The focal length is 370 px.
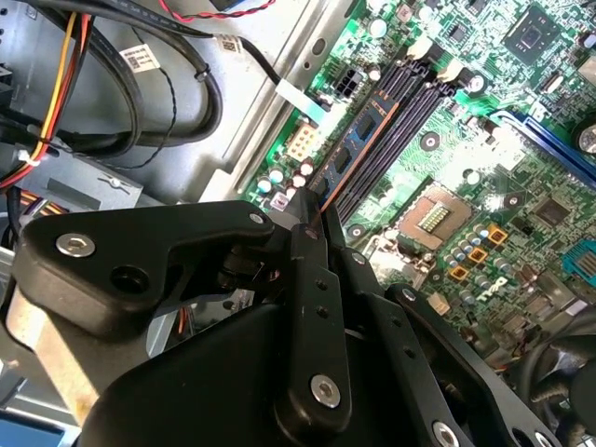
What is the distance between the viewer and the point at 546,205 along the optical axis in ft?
0.805

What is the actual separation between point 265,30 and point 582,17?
16.8cm

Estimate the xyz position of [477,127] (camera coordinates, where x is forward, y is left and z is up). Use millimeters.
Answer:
(220, -108, 57)

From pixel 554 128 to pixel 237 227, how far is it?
21.8 centimetres

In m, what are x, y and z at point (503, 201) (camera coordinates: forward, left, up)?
(0.246, -0.138, 0.014)

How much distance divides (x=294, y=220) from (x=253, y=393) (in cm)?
7.8

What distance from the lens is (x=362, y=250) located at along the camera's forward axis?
255mm

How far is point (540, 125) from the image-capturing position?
0.690 ft

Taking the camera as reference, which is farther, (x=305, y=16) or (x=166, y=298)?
(x=305, y=16)

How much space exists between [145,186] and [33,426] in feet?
0.531

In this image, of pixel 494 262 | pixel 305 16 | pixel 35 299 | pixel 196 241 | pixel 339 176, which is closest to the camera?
pixel 35 299

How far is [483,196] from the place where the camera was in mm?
243

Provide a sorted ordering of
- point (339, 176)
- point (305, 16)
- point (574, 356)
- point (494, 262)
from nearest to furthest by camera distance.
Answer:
point (339, 176), point (305, 16), point (574, 356), point (494, 262)

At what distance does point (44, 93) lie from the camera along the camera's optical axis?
21.5cm

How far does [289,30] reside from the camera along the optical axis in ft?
0.672

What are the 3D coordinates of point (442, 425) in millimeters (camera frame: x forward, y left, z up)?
(65, -26, -36)

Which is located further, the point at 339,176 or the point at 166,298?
the point at 339,176

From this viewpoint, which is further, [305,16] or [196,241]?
[305,16]

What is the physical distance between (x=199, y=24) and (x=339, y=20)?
0.076 m

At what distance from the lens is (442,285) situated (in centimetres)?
28.1

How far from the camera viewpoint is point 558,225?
0.839 ft

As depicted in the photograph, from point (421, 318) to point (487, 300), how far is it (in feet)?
0.716

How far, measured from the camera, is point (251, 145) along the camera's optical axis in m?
0.233
